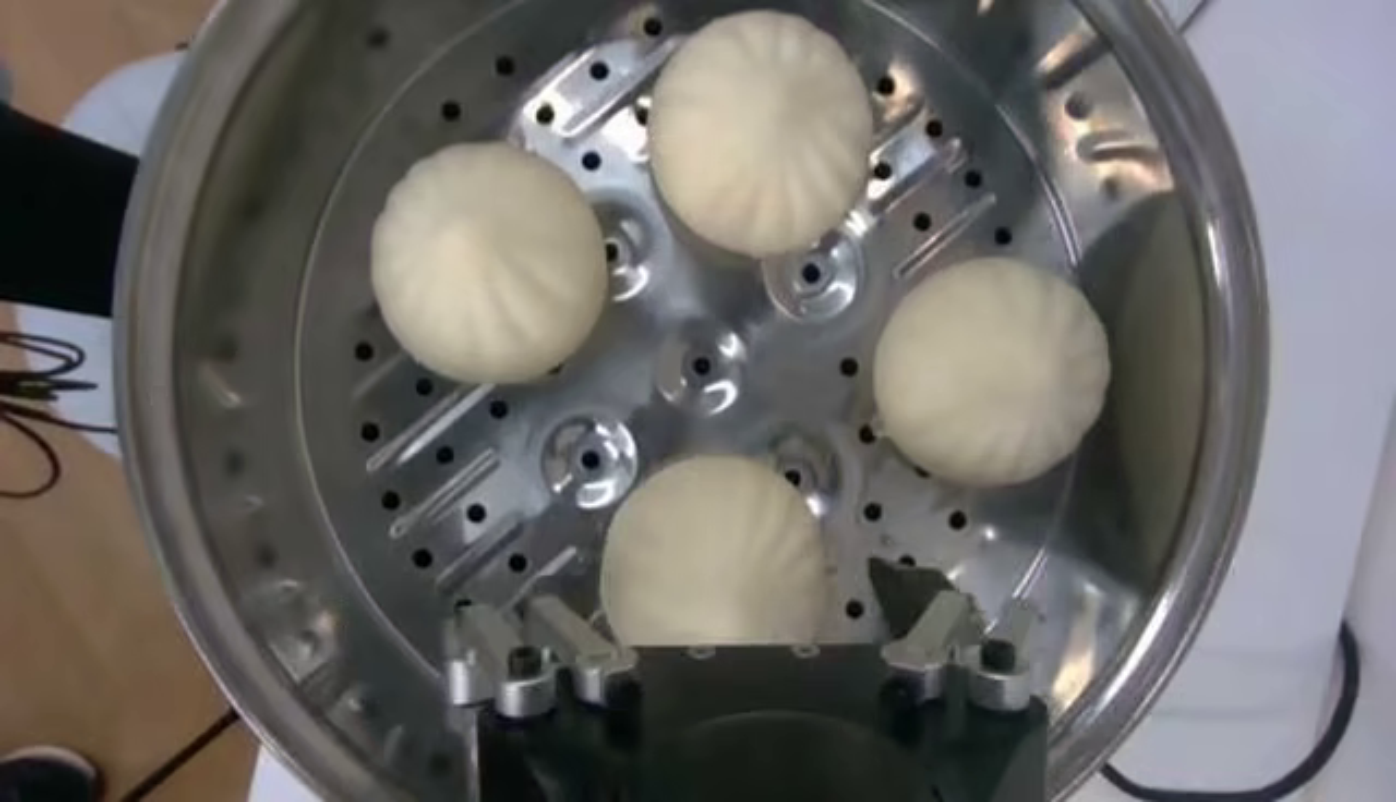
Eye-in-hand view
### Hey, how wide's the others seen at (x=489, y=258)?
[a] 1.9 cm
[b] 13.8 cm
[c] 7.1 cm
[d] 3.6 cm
[c]

